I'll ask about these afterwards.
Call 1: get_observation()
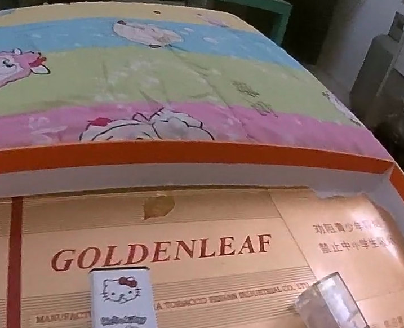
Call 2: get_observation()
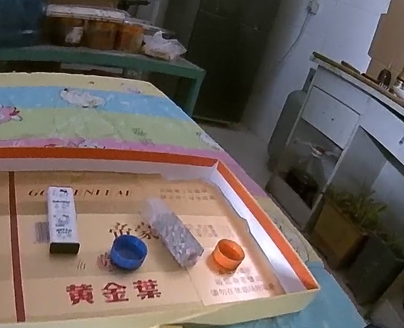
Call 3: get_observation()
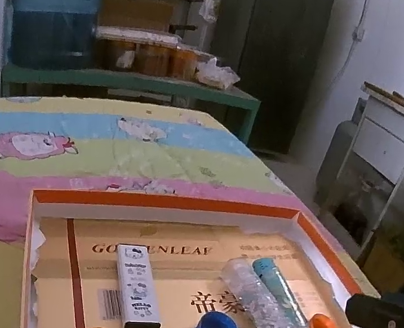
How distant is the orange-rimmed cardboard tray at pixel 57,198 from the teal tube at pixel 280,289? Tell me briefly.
My estimate is 21.3 cm.
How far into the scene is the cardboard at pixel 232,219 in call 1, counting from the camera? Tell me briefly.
18.6 cm or so.
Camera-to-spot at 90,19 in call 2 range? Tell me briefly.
102.3 cm, roughly.
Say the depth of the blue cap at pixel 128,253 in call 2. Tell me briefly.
Maybe 28.3 cm.
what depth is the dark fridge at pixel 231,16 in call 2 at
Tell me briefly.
Roughly 209.9 cm from the viewpoint.
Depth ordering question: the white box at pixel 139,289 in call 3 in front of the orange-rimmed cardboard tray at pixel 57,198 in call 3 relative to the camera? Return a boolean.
true
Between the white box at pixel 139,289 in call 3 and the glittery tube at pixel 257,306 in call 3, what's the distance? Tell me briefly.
9.4 cm
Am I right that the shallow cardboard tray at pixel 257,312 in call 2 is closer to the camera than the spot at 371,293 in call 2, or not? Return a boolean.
true
